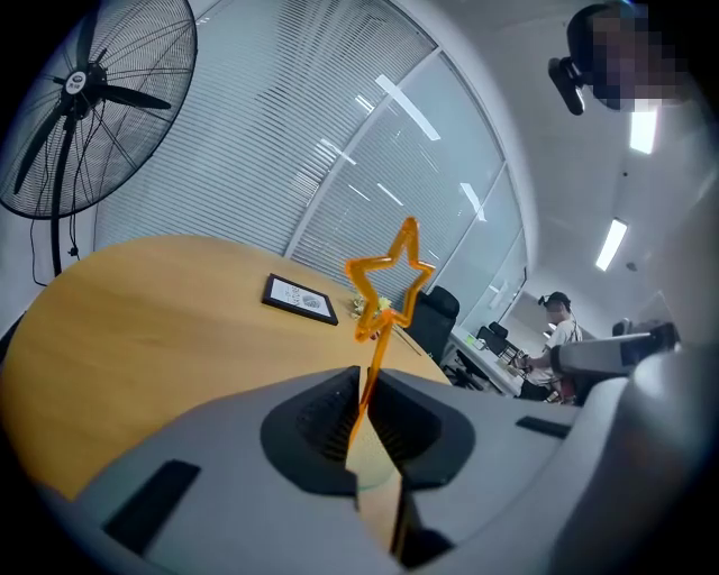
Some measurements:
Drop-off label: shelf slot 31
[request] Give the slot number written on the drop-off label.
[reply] The label says slot 31.
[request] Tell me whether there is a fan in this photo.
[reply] Yes, there is.
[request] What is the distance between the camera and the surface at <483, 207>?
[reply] 119.4 centimetres.
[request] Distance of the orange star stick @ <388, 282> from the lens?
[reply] 113.7 centimetres.
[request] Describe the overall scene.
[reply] A gripper holds an orange star-shaped wand near a rounded wooden table in an office-like room. Glass panels with blinds line the wall, and a large black fan stands to the left. Someone in a dark cap is in the background on the right, near desks and office chairs.
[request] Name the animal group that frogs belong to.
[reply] Frogs are amphibians.
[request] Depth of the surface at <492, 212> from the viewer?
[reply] 127.7 centimetres.
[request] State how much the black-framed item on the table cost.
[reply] The photo can't tell us its price.
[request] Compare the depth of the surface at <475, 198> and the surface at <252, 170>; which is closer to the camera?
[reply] The surface at <252, 170>.
